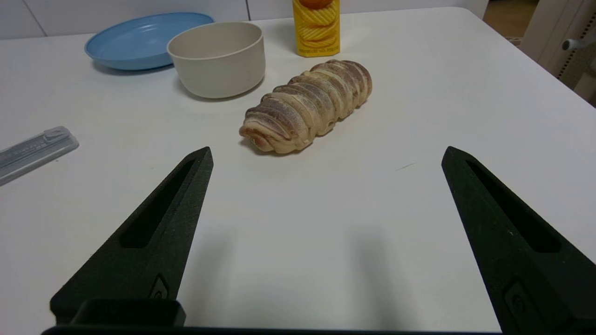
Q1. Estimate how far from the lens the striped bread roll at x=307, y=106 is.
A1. 26.9 centimeters

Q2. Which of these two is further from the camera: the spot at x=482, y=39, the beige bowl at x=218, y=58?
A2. the spot at x=482, y=39

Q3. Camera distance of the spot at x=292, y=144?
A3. 26.8 centimeters

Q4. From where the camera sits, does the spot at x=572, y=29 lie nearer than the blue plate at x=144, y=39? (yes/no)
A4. no

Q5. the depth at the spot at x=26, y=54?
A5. 52.9 centimeters

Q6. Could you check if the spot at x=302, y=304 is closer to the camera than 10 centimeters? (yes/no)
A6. no

